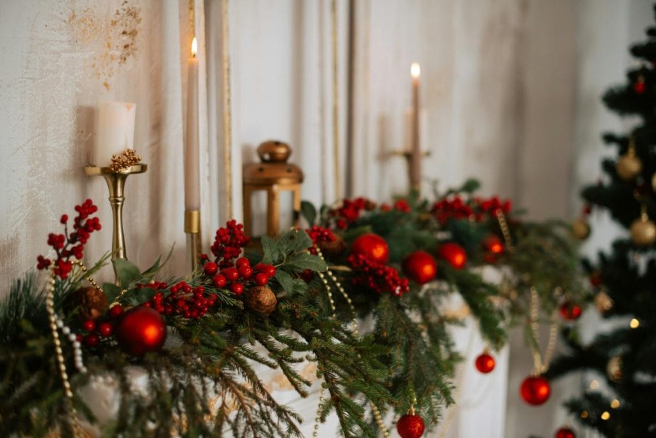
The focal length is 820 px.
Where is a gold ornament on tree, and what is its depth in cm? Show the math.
Location: (629, 162)
Endpoints: (626, 180), (632, 136)
Apparent size = √((632 - 626)² + (180 - 136)²) = 44 px
Actual size ≈ 9.0 cm
Depth = focal length · actual size / apparent size = 820 · 9.0 / 44 = 167.7 cm
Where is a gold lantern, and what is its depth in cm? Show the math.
Location: (271, 184)
Endpoints: (266, 233), (277, 141)
Apparent size = √((277 - 266)² + (233 - 141)²) = 93 px
Actual size ≈ 14.7 cm
Depth = focal length · actual size / apparent size = 820 · 14.7 / 93 = 129.6 cm
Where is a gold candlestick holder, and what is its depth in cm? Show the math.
Location: (116, 203)
Endpoints: (114, 170), (116, 280)
Apparent size = √((116 - 114)² + (280 - 170)²) = 110 px
Actual size ≈ 15.1 cm
Depth = focal length · actual size / apparent size = 820 · 15.1 / 110 = 112.6 cm
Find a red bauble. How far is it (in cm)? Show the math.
Location: (141, 331)
Endpoints: (118, 340), (163, 321)
Apparent size = √((163 - 118)² + (340 - 321)²) = 49 px
Actual size ≈ 5.9 cm
Depth = focal length · actual size / apparent size = 820 · 5.9 / 49 = 98.7 cm
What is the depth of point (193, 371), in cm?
97.6
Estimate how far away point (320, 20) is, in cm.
147.5
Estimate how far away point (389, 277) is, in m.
1.20
